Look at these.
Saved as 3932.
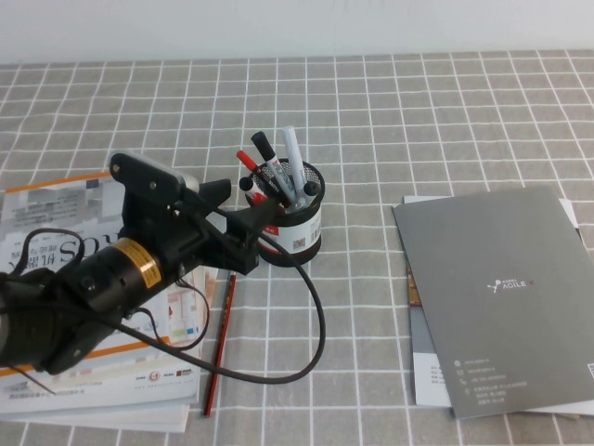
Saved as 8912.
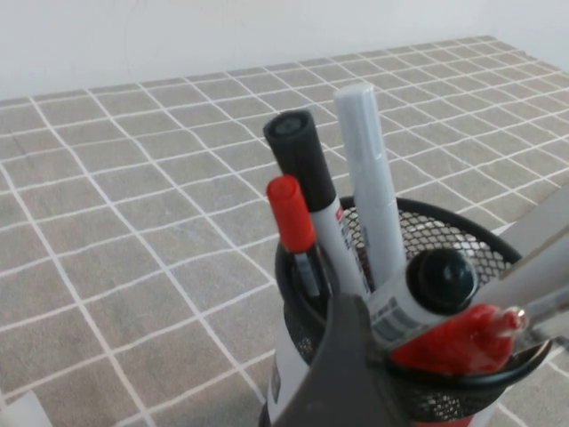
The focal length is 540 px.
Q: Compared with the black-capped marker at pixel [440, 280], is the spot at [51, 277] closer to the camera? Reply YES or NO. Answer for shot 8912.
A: NO
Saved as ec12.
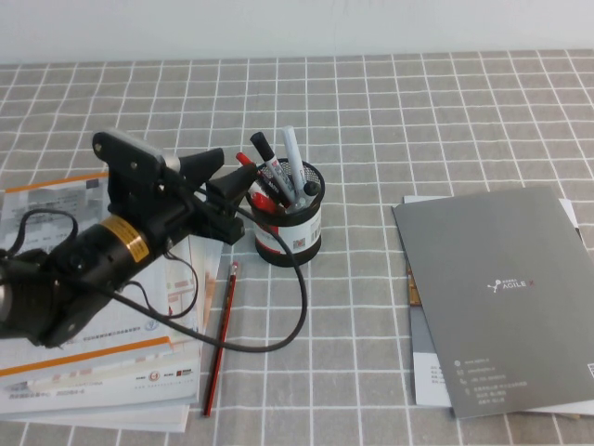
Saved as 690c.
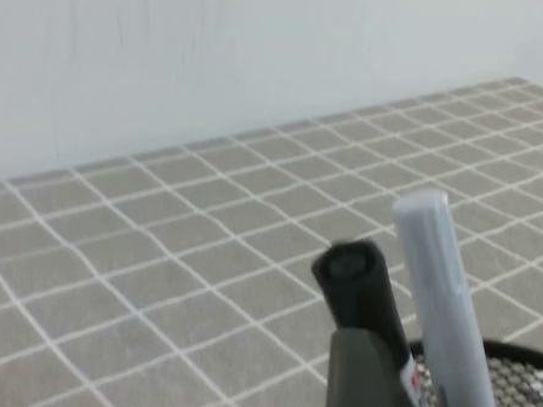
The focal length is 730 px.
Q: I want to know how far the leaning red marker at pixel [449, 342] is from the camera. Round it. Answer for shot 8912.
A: 13 cm or so.
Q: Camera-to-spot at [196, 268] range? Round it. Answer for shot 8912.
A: The spot at [196, 268] sits about 31 cm away.
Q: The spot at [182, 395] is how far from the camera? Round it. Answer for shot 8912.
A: The camera is 24 cm from the spot at [182, 395].
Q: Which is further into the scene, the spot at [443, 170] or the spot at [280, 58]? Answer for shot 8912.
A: My answer is the spot at [280, 58].
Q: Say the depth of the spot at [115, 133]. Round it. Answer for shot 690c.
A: Roughly 54 cm from the viewpoint.
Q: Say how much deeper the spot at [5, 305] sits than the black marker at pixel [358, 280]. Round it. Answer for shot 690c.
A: Roughly 21 cm farther from the camera.
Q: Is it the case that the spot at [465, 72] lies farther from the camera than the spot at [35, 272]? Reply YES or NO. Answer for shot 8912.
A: YES
